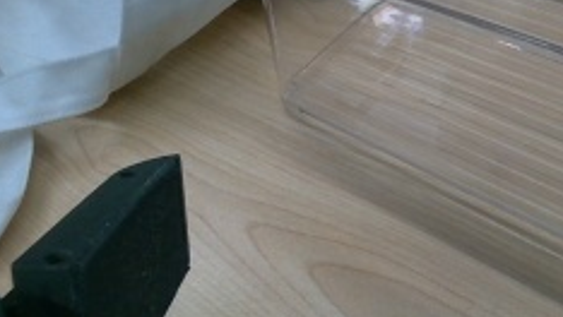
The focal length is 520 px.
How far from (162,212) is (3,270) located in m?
0.136

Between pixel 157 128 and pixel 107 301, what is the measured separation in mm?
168

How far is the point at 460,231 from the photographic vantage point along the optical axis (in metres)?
0.181

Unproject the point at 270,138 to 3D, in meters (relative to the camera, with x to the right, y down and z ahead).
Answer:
(-0.004, -0.009, 0.222)

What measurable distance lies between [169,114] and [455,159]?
0.413 feet

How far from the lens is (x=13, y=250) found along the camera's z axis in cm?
20.3

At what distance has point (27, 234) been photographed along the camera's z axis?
0.679 ft

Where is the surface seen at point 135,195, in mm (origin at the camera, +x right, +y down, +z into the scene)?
(-22, 6, 82)

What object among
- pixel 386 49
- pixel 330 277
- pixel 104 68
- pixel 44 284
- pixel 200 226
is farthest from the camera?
pixel 386 49

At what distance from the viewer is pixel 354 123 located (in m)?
0.221

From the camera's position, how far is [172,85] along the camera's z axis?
25.3 centimetres

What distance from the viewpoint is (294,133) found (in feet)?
0.730

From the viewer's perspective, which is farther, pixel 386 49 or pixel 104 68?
pixel 386 49

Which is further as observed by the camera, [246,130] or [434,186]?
[246,130]

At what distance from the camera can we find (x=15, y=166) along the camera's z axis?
0.716ft

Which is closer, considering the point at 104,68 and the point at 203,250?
the point at 203,250

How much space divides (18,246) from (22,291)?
153 millimetres

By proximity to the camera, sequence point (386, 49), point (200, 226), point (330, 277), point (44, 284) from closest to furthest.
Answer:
point (44, 284) < point (330, 277) < point (200, 226) < point (386, 49)

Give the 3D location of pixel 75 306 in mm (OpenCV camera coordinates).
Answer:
(-24, 18, 66)

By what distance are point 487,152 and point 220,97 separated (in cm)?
12.0

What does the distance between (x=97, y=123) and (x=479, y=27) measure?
173 millimetres

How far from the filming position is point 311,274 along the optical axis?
179mm

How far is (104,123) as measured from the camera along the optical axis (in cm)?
24.1
